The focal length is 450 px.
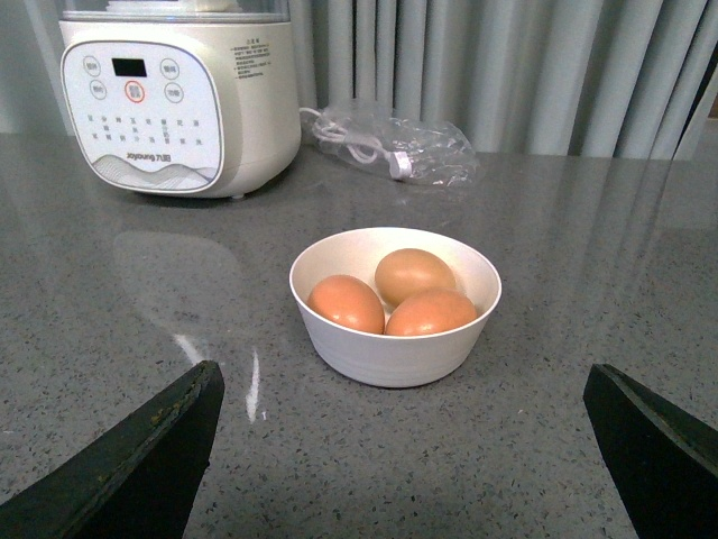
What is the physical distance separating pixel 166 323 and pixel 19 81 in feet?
2.123

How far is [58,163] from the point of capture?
58.5 centimetres

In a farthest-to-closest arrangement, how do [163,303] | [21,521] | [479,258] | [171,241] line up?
1. [171,241]
2. [163,303]
3. [479,258]
4. [21,521]

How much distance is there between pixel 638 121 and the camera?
616mm

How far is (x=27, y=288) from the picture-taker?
320 mm

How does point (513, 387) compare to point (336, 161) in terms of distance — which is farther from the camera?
point (336, 161)

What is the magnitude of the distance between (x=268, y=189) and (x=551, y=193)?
0.320 metres

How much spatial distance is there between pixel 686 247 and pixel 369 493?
36.8cm

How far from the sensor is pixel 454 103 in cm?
63.6

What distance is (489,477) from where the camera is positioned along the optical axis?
0.193m

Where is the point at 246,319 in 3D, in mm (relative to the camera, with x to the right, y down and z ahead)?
(-74, 29, 289)

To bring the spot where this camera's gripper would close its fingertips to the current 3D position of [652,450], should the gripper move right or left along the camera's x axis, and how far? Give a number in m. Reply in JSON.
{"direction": "right", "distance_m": 0.045}

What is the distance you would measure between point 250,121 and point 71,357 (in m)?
0.255

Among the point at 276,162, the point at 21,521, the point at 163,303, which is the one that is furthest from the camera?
the point at 276,162

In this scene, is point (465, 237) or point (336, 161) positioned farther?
point (336, 161)

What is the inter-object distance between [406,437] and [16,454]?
0.178 metres

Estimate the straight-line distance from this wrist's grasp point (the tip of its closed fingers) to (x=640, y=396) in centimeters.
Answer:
4.8

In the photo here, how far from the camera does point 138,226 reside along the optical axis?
16.20 inches

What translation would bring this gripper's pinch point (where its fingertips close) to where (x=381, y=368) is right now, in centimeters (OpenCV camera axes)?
(0.3, 2.4, 12.2)

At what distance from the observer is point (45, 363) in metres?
0.252

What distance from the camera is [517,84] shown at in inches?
24.43

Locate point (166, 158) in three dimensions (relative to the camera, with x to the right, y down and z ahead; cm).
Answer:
(-17.6, -10.6, 40.5)

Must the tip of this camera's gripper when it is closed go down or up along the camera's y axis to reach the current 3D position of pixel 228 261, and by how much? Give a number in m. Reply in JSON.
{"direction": "up", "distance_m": 0.034}

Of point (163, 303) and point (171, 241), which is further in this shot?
point (171, 241)

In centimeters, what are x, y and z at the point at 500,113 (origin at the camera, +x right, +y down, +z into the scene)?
(20.0, -22.8, 63.0)

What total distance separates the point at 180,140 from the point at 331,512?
339 millimetres

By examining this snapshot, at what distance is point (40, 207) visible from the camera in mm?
451
